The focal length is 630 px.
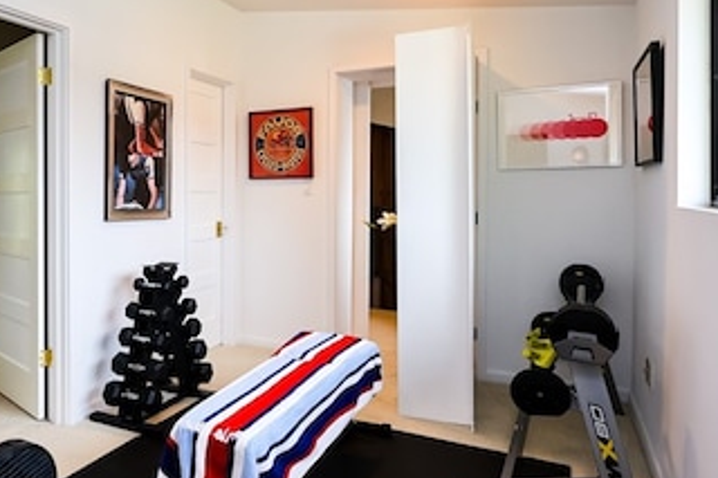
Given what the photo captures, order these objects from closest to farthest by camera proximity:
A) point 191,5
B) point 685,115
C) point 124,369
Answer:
point 685,115
point 124,369
point 191,5

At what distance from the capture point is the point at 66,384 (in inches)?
120

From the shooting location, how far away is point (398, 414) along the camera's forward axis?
3583mm

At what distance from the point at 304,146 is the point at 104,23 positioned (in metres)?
1.83

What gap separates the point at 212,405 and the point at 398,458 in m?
1.25

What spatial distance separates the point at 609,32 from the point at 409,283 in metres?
2.05

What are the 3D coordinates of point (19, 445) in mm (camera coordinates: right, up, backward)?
(-897, -551, -1548)

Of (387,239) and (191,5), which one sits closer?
(191,5)

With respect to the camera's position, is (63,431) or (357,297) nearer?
(63,431)

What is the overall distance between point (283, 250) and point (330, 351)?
6.77 ft

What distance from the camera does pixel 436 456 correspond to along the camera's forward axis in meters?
3.08

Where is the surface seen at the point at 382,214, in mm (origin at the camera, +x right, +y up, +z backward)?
(149, 217, -5490)

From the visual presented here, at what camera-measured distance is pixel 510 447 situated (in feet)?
10.1

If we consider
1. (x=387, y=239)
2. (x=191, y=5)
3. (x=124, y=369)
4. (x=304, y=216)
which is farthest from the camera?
(x=387, y=239)

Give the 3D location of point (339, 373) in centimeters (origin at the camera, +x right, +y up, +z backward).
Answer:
(-10, -52, -253)

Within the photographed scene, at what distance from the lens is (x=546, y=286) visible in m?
4.38

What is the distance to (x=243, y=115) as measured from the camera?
4.66 m

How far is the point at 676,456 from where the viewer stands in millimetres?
2612

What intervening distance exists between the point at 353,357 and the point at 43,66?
6.76 ft

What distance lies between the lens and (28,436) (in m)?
2.88

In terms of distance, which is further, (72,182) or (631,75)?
(631,75)

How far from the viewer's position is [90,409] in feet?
10.5

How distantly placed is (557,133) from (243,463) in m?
3.18
